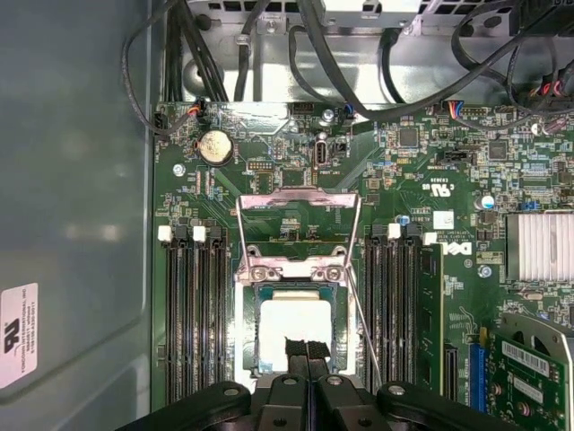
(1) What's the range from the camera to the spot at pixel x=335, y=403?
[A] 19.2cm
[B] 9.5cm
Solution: B
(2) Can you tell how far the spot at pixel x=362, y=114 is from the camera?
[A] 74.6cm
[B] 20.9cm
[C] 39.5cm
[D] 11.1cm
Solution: B
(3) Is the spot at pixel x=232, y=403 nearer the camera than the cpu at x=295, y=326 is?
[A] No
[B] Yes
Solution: B
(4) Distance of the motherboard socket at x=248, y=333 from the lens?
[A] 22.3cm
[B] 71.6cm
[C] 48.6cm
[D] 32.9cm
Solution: A
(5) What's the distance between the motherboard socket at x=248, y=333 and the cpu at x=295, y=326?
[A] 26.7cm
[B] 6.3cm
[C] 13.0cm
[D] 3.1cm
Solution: D
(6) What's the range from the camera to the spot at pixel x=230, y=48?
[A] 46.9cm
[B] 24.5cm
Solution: B
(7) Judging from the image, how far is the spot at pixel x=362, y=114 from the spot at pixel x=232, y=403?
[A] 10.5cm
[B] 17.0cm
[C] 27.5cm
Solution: B
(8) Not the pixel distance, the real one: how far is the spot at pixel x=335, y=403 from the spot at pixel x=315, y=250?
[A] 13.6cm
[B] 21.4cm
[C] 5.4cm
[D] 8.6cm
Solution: A
